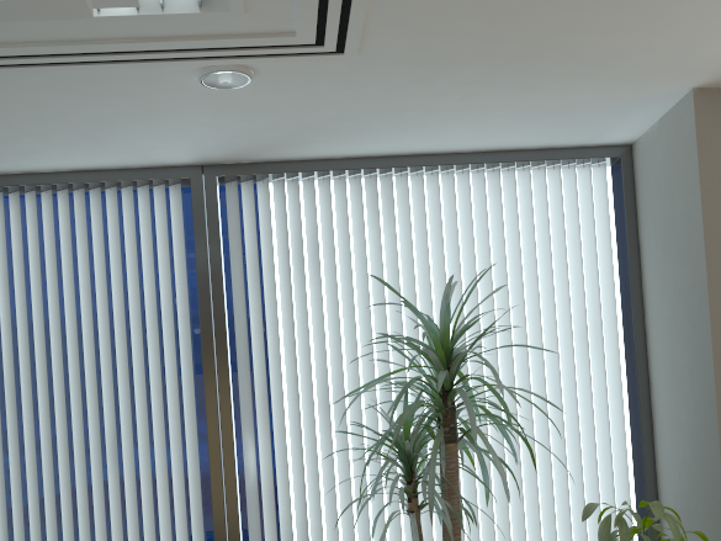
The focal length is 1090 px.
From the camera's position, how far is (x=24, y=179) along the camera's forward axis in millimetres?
5601

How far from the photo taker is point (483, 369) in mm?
5682

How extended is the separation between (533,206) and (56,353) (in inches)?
102

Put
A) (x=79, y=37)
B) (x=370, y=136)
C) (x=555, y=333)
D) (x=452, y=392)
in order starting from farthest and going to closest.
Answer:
(x=555, y=333) → (x=370, y=136) → (x=452, y=392) → (x=79, y=37)

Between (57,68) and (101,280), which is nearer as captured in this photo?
(57,68)

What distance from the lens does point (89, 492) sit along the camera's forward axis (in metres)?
5.49

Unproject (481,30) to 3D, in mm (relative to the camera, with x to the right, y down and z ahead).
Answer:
(447, -876, 4207)

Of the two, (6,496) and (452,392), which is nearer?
(452,392)

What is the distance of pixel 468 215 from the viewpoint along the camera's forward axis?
5.83 m

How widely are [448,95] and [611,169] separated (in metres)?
1.48

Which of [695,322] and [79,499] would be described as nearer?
[695,322]

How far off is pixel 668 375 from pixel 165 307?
101 inches

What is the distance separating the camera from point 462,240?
584 centimetres

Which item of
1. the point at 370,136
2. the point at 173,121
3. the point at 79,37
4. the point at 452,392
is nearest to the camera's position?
the point at 79,37

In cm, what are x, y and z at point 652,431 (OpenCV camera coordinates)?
(152, 84, 560)

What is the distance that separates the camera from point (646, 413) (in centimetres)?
561

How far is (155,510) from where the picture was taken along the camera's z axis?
18.0 feet

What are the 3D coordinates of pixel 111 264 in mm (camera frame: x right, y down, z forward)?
(-1284, -27, 5685)

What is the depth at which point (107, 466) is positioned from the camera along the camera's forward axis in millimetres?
5499

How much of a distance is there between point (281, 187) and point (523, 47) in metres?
1.78

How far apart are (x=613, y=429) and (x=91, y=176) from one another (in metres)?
3.00

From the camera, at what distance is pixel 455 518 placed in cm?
466

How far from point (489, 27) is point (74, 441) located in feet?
9.61
